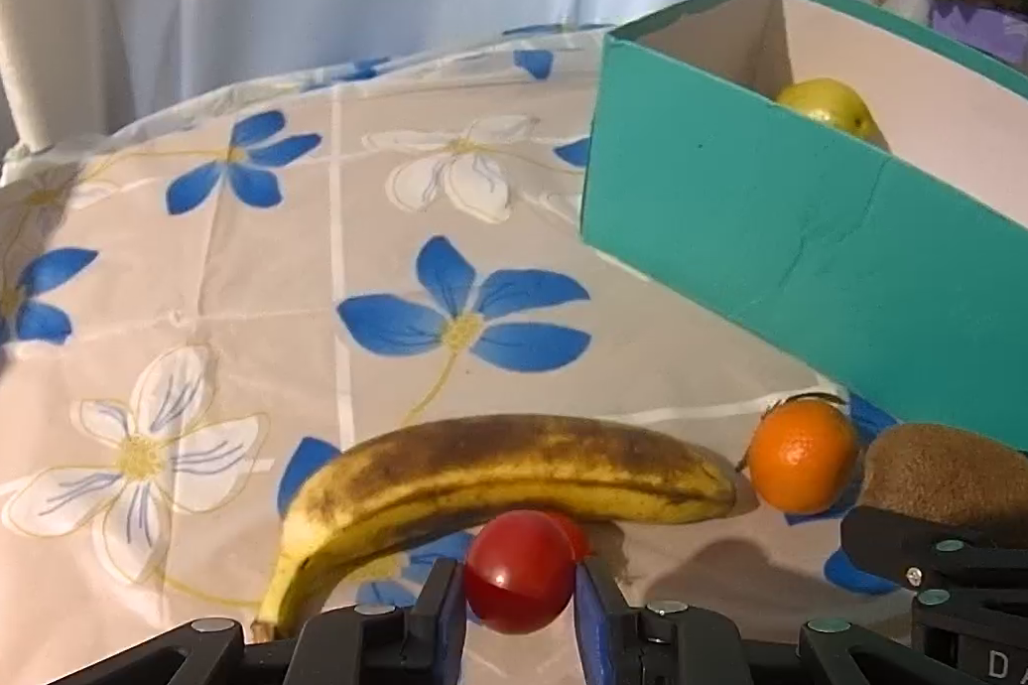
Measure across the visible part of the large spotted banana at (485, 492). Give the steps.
Real span: about 14.1 cm
Endpoints: (279, 549), (678, 440)
Apparent span = sqrt((678 - 279)^2 + (549 - 440)^2) = 414 px
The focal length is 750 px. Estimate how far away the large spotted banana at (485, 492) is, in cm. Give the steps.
Distance from the camera = focal length * real span / apparent span = 750 * 14.1 / 414 = 25.5 cm
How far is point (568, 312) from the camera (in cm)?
33.2
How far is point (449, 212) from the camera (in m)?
0.379
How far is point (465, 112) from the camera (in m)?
0.447
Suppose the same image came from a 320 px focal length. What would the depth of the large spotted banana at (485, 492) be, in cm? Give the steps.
Distance from the camera = focal length * real span / apparent span = 320 * 14.1 / 414 = 10.9 cm
